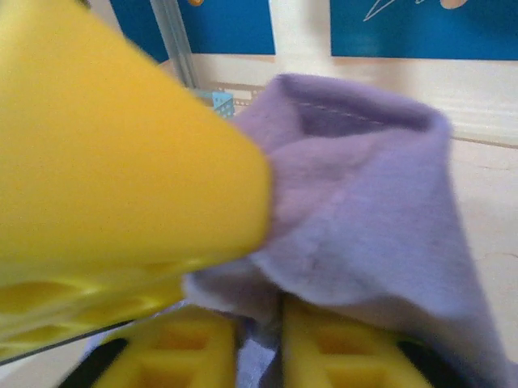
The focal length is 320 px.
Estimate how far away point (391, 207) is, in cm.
4.5
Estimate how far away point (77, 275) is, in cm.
3.2
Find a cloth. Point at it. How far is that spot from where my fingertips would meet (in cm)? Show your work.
Where the fingertips would meet: at (261, 307), depth ≈ 9.4 cm
Cloth: at (366, 242), depth ≈ 4.5 cm
Forward = object depth - fingertip depth = 4.5 - 9.4 = -4.9 cm
Right of the fingertips ≈ 1.4 cm
Down from the fingertips ≈ -2.7 cm
Distance = √(forward² + right² + down²) = √((-4.9)² + 1.4² + (-2.7)²) = 5.8 cm
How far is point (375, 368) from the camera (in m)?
0.058
